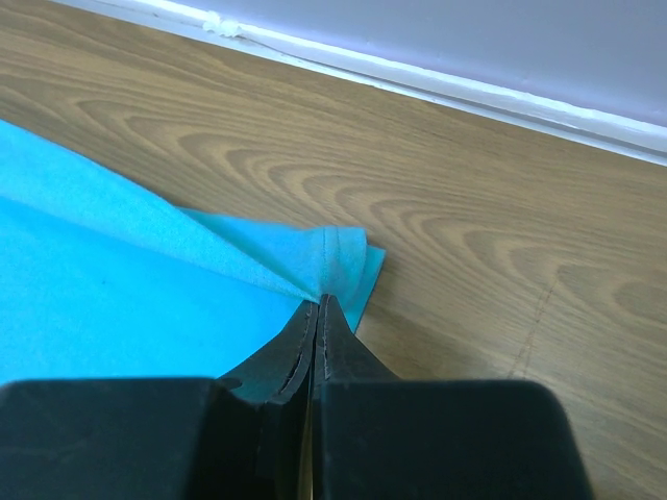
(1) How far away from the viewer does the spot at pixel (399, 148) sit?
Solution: Looks like 21.1 centimetres.
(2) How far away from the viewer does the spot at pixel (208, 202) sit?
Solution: Looks like 23.2 centimetres.
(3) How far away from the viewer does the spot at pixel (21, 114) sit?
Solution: Looks like 29.1 centimetres.
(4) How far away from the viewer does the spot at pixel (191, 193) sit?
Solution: Looks like 23.7 centimetres.
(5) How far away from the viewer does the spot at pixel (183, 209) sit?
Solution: Looks like 23.1 centimetres.
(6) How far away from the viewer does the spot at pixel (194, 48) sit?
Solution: Looks like 26.5 centimetres.
